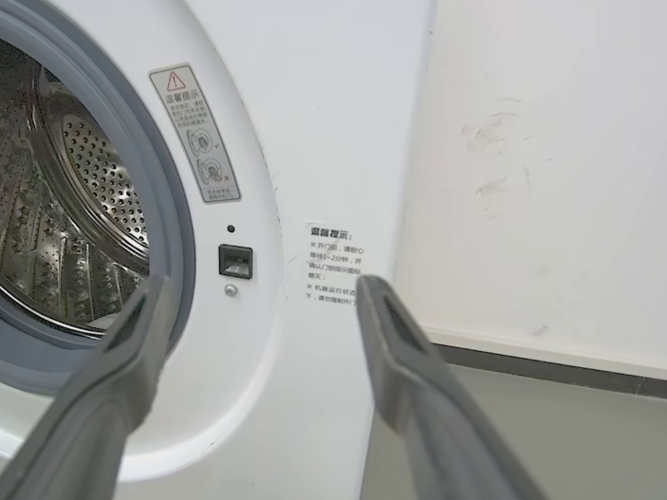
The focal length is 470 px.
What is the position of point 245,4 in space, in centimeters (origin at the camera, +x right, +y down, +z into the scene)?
(-4.2, -11.7, 22.0)

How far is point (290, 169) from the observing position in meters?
0.251

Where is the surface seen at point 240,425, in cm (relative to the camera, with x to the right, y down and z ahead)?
(-6.9, 13.0, 33.6)

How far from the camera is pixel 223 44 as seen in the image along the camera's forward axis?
22.8 cm

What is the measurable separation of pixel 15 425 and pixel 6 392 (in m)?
0.043

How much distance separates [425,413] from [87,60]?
0.907ft

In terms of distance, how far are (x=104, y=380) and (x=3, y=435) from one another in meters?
0.491

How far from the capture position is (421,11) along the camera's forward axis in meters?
0.214

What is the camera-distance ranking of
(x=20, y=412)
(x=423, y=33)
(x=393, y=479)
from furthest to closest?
(x=393, y=479), (x=20, y=412), (x=423, y=33)

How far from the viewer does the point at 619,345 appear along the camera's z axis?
0.917 metres

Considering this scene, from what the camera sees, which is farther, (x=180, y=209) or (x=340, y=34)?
(x=180, y=209)

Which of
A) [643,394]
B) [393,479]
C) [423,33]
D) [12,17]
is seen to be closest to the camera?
[423,33]

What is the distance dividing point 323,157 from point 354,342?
115 mm

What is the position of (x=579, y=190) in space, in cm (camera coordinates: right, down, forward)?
(39.3, -9.7, 82.8)

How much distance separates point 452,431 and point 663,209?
0.895 m

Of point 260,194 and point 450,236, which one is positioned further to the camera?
point 450,236

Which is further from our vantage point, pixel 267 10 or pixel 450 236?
pixel 450 236

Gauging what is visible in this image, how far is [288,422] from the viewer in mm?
326

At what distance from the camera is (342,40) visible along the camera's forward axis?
0.728 ft

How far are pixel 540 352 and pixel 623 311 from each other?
15.3 centimetres

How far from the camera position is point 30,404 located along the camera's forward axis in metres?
0.406

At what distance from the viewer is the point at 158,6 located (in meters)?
0.239

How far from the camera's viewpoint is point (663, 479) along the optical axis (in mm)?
781
